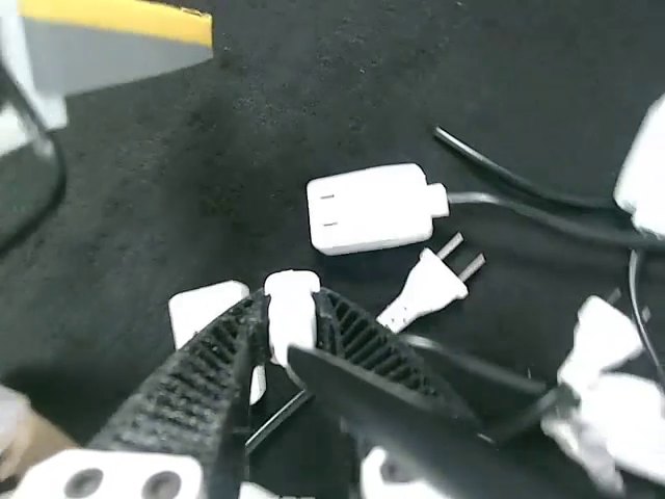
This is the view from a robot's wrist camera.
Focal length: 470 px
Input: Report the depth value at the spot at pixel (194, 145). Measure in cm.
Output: 22.7 centimetres
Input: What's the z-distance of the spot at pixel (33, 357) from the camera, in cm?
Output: 21.4 centimetres
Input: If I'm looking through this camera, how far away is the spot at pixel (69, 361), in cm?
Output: 21.2 centimetres
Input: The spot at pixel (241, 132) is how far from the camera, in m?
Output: 0.226 metres
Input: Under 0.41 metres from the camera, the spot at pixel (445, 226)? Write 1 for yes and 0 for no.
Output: 1
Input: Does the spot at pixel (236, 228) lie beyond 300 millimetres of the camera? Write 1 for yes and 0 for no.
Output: 0
